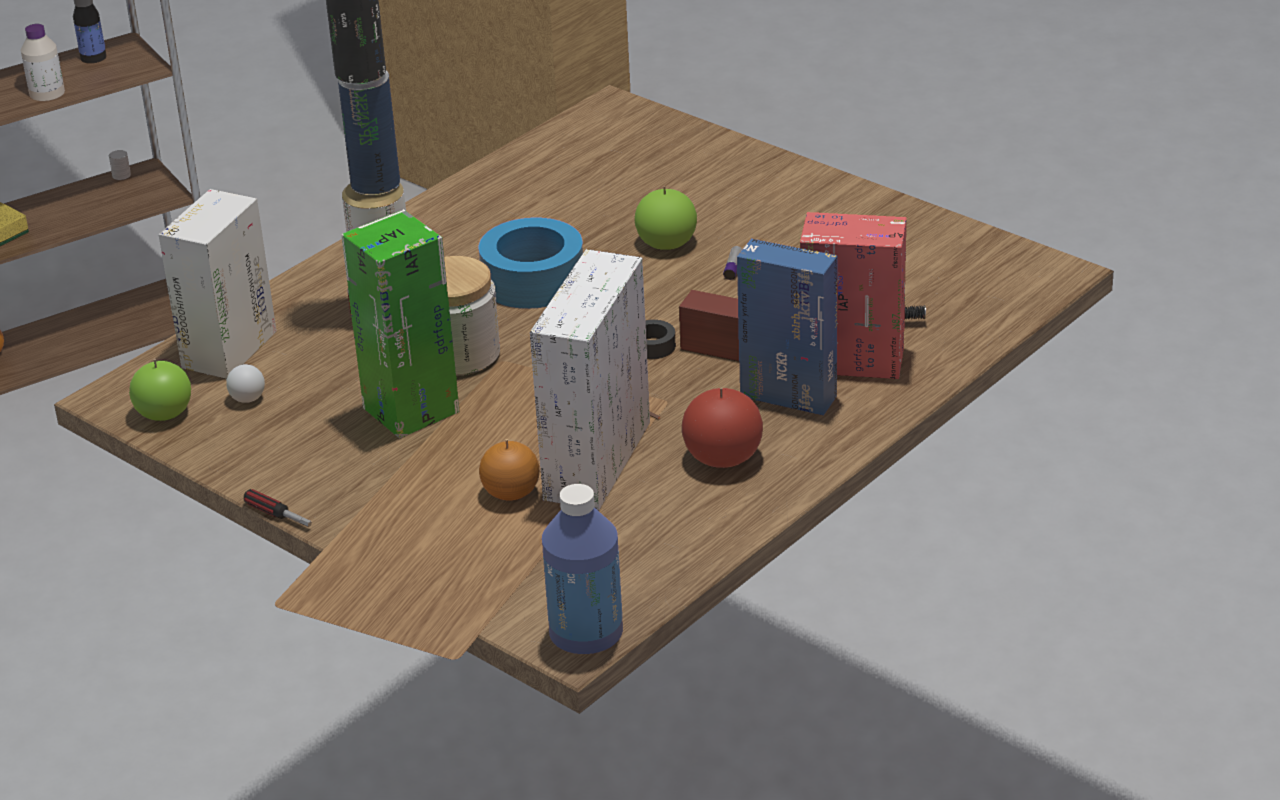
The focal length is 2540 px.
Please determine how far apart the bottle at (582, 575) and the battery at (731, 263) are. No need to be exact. ~66 centimeters
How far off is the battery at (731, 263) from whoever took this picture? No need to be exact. 282 centimeters, roughly.
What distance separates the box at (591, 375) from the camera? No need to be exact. Approximately 239 centimeters.
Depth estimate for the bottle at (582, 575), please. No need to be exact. 225 centimeters or so.
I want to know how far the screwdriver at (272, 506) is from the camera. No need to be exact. 249 centimeters, roughly.
